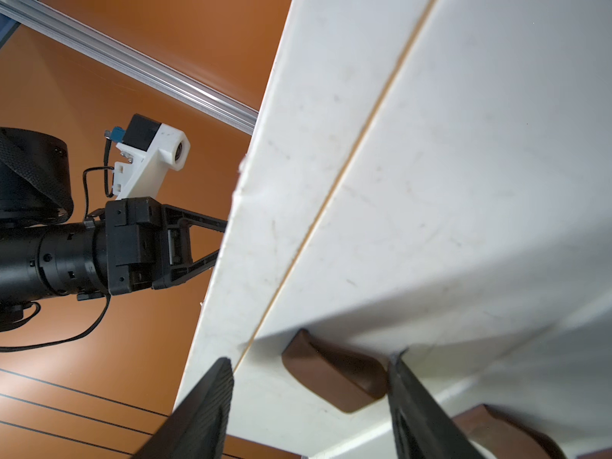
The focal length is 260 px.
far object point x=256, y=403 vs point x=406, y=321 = point x=256, y=403
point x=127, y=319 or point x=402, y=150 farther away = point x=127, y=319
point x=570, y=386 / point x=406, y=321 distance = 5.9 centimeters
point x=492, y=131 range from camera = 5.0 centimeters
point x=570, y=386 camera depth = 8.7 centimeters
